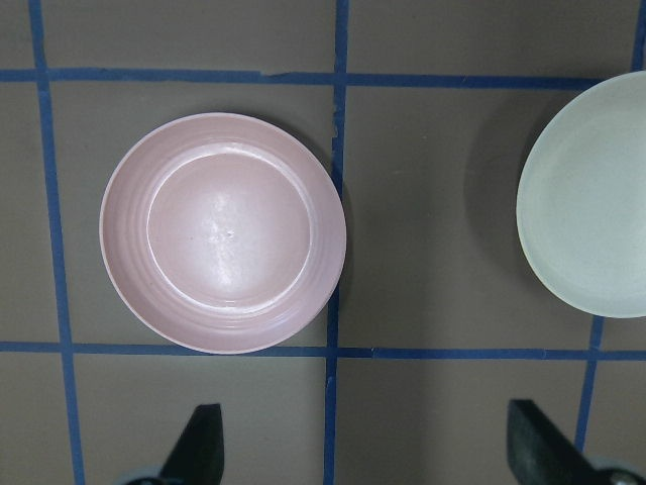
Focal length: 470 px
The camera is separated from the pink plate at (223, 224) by 40.8 cm.
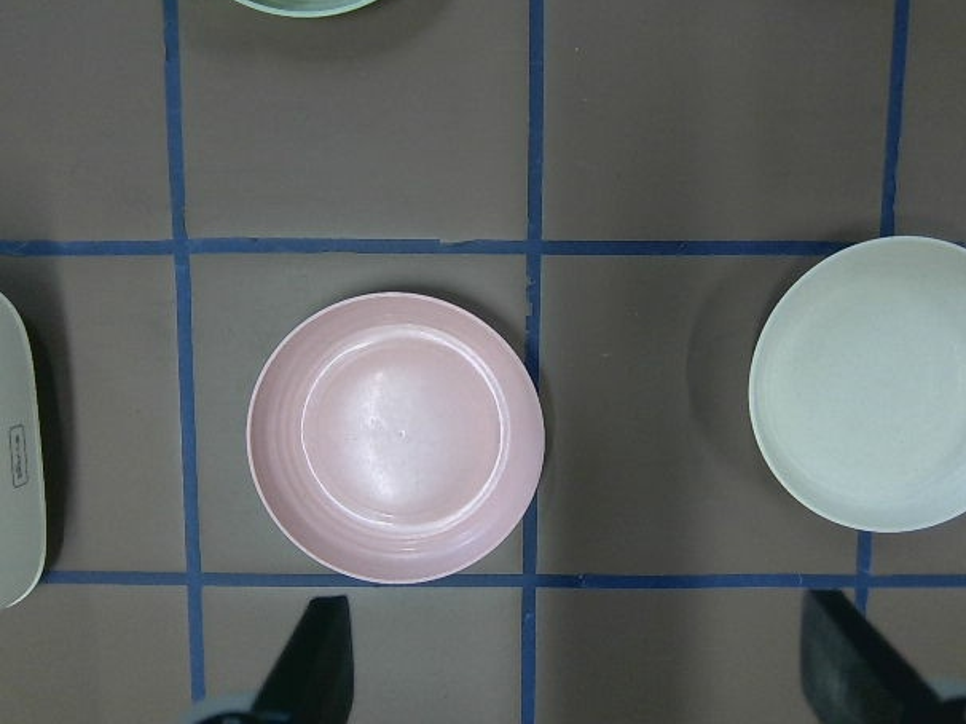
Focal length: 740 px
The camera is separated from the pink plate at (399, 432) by 52.7 cm.
